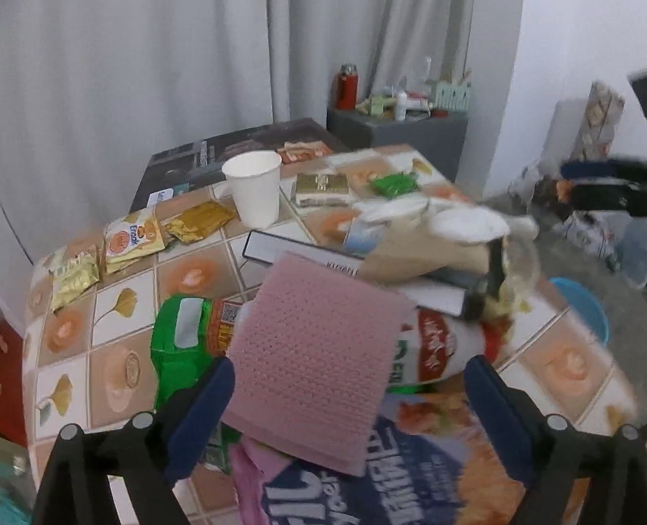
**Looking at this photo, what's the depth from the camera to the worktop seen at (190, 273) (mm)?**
330

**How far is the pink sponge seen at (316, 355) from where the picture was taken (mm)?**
148

